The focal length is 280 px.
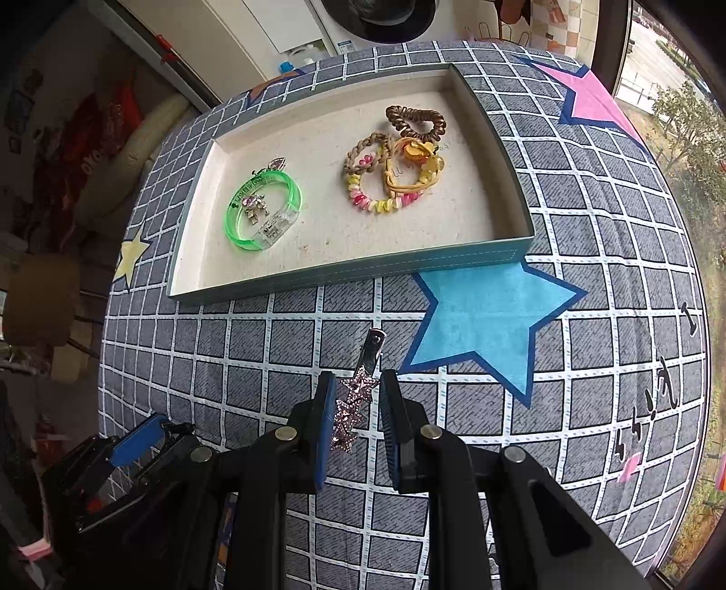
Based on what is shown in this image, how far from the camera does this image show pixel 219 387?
0.215 m

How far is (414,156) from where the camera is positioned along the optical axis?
185mm

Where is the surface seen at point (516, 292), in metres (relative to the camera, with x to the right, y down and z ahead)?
(0.105, -0.011, 0.160)

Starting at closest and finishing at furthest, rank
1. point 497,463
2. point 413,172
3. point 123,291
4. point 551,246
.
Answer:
1. point 497,463
2. point 551,246
3. point 413,172
4. point 123,291

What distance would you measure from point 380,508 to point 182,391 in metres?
0.206

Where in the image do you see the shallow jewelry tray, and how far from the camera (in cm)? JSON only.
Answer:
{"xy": [354, 272], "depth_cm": 17.8}

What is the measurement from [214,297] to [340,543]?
0.223m

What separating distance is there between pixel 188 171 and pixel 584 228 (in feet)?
1.554

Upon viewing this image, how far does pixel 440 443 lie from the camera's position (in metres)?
0.068

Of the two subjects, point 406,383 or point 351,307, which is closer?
point 406,383

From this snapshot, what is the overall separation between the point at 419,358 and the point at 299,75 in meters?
0.415

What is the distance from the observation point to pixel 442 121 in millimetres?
179

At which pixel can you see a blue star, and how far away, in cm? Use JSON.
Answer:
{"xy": [490, 312], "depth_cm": 16.3}

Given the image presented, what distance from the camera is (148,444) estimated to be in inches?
5.63

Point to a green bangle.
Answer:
(263, 213)

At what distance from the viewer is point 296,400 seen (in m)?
0.191

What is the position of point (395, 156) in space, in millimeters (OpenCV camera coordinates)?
(33, -128, 206)

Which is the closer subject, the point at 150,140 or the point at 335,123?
the point at 335,123

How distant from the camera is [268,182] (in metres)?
0.240

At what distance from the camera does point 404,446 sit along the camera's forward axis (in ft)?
0.227

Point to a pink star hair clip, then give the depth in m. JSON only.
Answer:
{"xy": [356, 401], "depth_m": 0.126}
